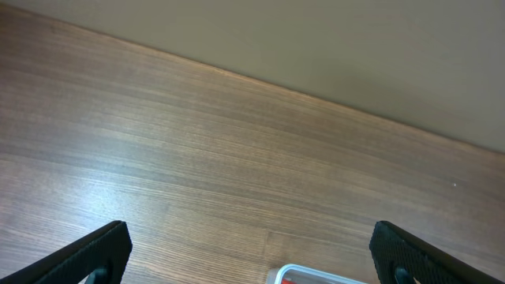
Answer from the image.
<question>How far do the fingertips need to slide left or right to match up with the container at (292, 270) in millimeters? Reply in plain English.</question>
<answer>About 48 mm to the right.</answer>
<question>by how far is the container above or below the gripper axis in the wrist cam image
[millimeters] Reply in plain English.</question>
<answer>207 mm down.</answer>
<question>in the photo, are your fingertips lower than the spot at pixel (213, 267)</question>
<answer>No.</answer>
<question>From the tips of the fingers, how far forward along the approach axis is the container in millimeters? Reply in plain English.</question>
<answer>About 142 mm, forward only.</answer>
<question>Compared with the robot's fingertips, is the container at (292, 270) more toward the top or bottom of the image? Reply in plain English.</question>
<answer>The container at (292, 270) is nearer the bottom of the image than the robot's fingertips.</answer>
